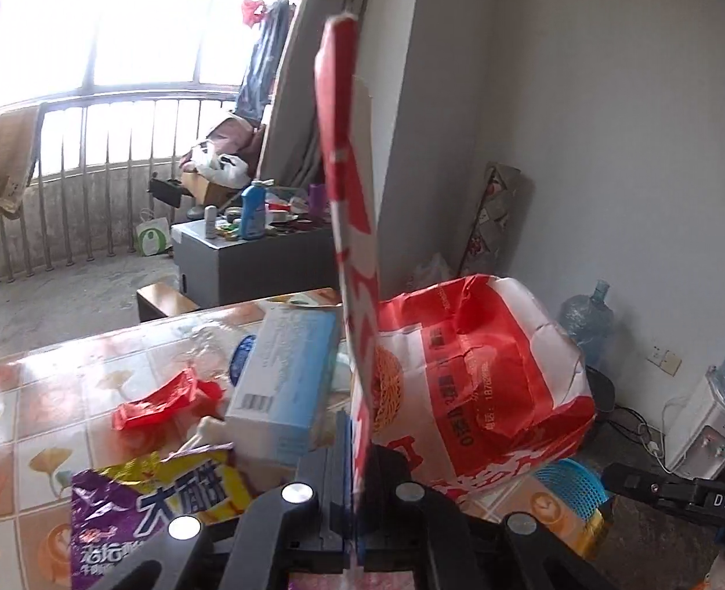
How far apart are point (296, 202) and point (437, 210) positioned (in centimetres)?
66.3

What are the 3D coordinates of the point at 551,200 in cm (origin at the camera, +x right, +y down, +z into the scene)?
(86.0, -45.2, 142.7)

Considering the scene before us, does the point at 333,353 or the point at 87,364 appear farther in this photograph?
the point at 87,364

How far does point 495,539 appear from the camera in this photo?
0.06 m

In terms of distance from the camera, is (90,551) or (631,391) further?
(631,391)

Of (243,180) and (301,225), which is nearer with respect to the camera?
(301,225)

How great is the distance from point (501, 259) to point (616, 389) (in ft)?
2.79

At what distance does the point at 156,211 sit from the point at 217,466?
227.2 centimetres

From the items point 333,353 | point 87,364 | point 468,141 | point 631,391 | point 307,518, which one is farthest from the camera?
point 468,141

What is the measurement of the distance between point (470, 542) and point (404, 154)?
4.762ft

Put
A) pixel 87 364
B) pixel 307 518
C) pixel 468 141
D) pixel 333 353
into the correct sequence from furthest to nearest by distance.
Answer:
pixel 468 141, pixel 87 364, pixel 333 353, pixel 307 518

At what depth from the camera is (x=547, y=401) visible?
0.384 ft

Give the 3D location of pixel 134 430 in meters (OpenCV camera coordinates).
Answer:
(-0.226, 0.128, 0.282)

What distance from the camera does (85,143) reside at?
59.11 inches

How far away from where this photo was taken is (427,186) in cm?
151.9

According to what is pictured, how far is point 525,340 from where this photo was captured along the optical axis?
0.448 feet

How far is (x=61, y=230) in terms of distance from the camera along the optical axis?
157.8 centimetres

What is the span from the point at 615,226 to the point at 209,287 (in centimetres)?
161.3

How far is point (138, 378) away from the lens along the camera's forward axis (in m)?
0.35

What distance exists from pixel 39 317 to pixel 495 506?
185.3 cm

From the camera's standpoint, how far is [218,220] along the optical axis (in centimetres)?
130.5

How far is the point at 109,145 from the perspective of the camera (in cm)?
162.6

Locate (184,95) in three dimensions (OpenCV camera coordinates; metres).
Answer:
(-1.092, -1.305, 1.802)
